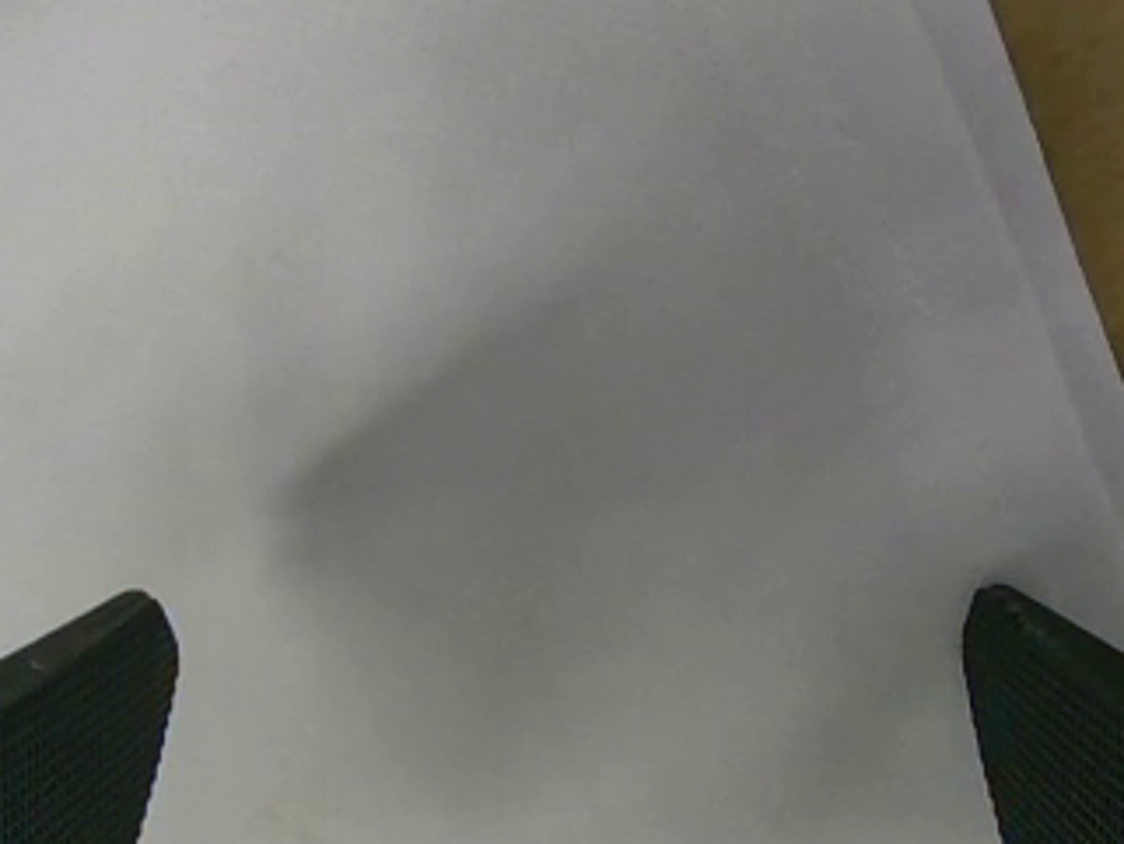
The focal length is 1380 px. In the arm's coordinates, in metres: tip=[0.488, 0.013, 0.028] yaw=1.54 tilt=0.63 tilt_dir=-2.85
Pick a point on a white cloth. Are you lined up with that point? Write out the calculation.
White cloth: pixel (306, 117)
Where the gripper would land if it went straight down: (586, 583)
Error right in the picture ≈ -0.030 m
Error up in the picture ≈ 0.053 m
Picture right, in the arm's axes = (cos(yaw), sin(yaw)) = (cos(1.54), sin(1.54)) = (0.031, 1.000)
Picture up, in the arm's axes = (-sin(yaw), cos(yaw)) = (-1.000, 0.031)
Move = error right · picture right + error up · picture up = -0.030 · (0.031, 1.000) + 0.053 · (-1.000, 0.031) = (-0.054, -0.028) m
Goal = tip + move = (0.488, 0.013) + (-0.054, -0.028) = (0.434, -0.015) m
Length of the move = √((-0.054)² + (-0.028)²) = 0.061 m
Lined up (within 0.02 m)? 0.061 ≥ 0.02, so no
